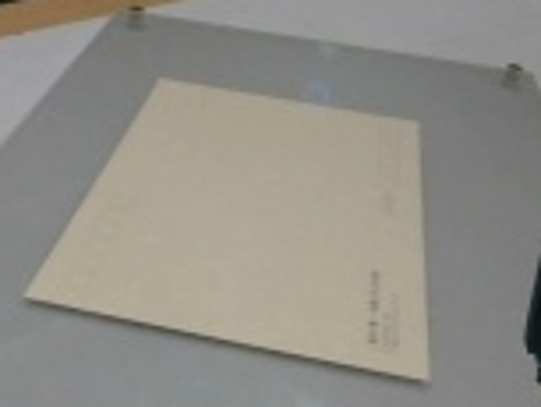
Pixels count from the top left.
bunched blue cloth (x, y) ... bunched blue cloth not found
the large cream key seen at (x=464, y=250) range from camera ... not in the image
